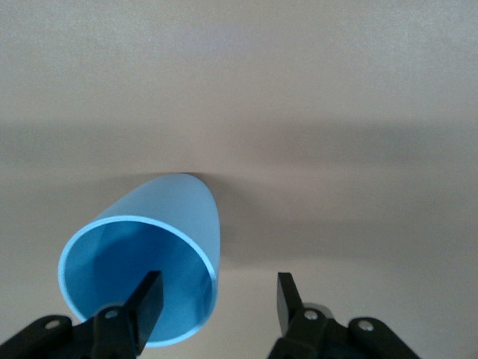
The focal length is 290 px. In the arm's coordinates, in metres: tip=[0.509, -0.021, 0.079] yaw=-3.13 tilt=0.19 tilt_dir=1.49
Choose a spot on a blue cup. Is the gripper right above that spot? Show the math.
Blue cup: at (148, 235)
Going straight down, the gripper lands at: (228, 221)
Error right in the image ≈ -0.061 m
Error up in the image ≈ -0.001 m
Image right, in the arm's axes = (cos(yaw), sin(yaw)) = (cos(-3.13), sin(-3.13)) = (-1.000, -0.012)
Image up, in the arm's axes = (-sin(yaw), cos(yaw)) = (0.012, -1.000)
Move = error right * image right + error up * image up = -0.061 * (-1.000, -0.012) + (-0.001) * (0.012, -1.000) = (0.061, 0.002) m
Goal = tip + move = (0.509, -0.021) + (0.061, 0.002) = (0.570, -0.019) m
Distance to move = sqrt(0.061^2 + 0.002^2) = 0.061 m
Lined up (within 0.02 m)? 0.061 >= 0.02, so no
